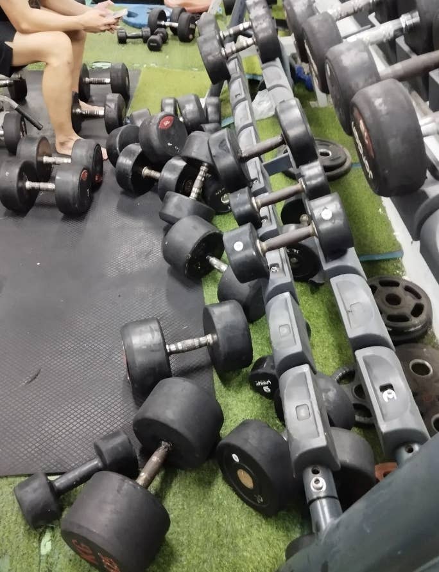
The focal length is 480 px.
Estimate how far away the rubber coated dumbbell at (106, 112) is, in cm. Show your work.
Endpoints: (71, 113), (126, 113)
Actual size ≈ 26.9 cm
Size in the image = 126 - 71 = 55 px
Distance from the camera = focal length * actual size / size in the image = 480 * 26.9 / 55 = 234.8 cm
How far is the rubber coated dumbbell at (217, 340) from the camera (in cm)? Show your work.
Endpoints: (126, 363), (251, 335)
Actual size ≈ 34.5 cm
Size in the image = sqrt((251 - 126)^2 + (363 - 335)^2) = 128 px
Distance from the camera = focal length * actual size / size in the image = 480 * 34.5 / 128 = 129.4 cm
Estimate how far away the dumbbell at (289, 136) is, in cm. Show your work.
Endpoints: (213, 164), (309, 127)
Actual size ≈ 31.8 cm
Size in the image = sqrt((309 - 213)^2 + (164 - 127)^2) = 103 px
Distance from the camera = focal length * actual size / size in the image = 480 * 31.8 / 103 = 148.2 cm
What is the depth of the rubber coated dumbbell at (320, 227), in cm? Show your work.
Endpoints: (228, 262), (348, 221)
Actual size ≈ 32.9 cm
Size in the image = sqrt((348 - 228)^2 + (262 - 221)^2) = 127 px
Distance from the camera = focal length * actual size / size in the image = 480 * 32.9 / 127 = 124.3 cm
